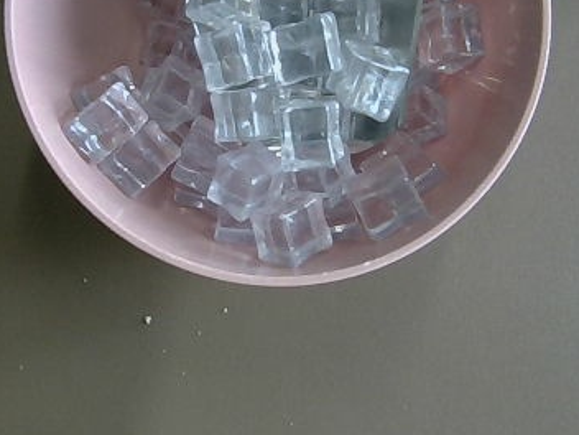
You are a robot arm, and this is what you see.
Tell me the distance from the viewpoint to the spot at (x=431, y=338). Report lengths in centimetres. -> approximately 37.5 cm
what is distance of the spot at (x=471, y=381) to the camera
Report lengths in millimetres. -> approximately 375 mm
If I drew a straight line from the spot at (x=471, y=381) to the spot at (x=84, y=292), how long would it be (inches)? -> approximately 7.5 in
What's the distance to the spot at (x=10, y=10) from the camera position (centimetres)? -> approximately 26.6 cm
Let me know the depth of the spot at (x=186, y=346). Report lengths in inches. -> approximately 14.4 in
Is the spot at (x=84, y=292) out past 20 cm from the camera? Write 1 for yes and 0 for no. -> 1
